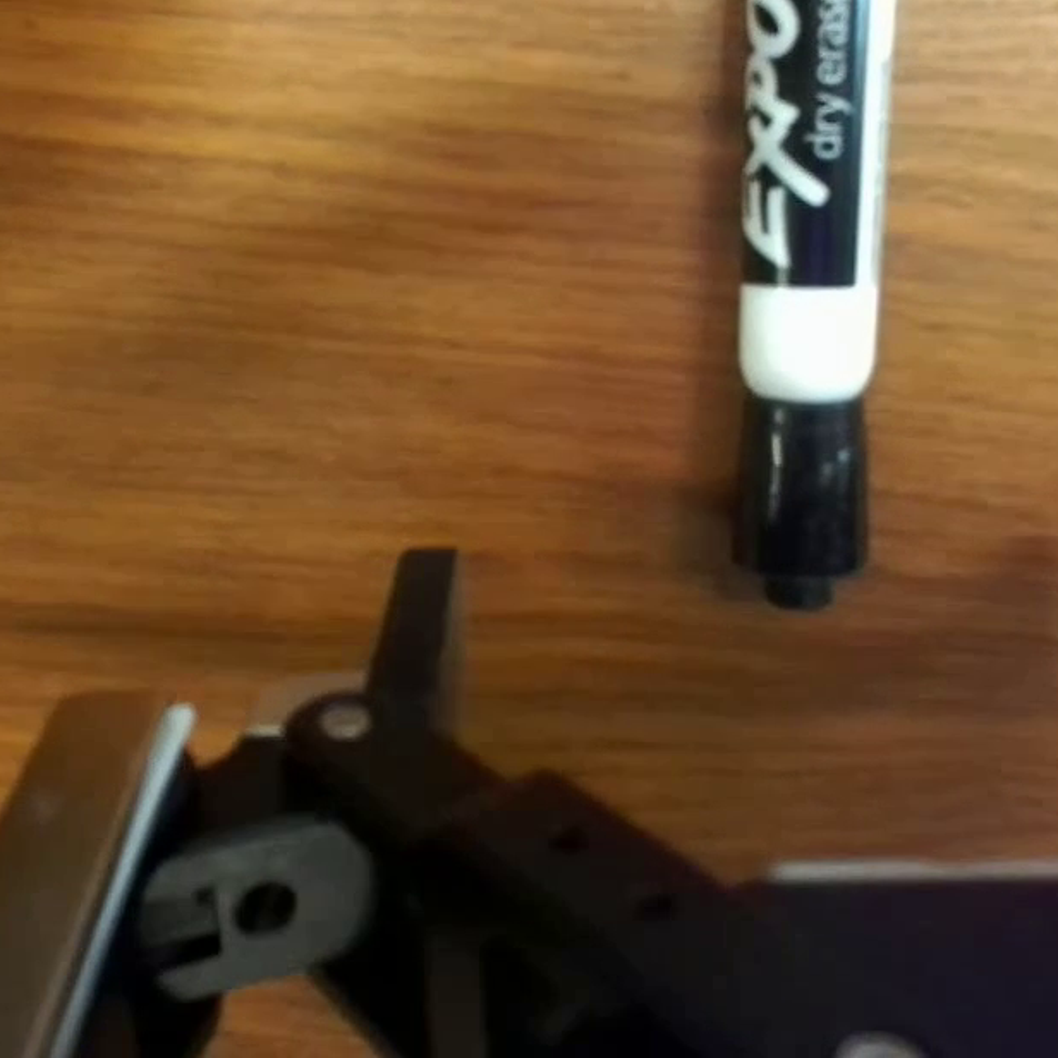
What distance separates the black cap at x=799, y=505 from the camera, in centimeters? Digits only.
17
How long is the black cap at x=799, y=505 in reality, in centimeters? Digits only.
3
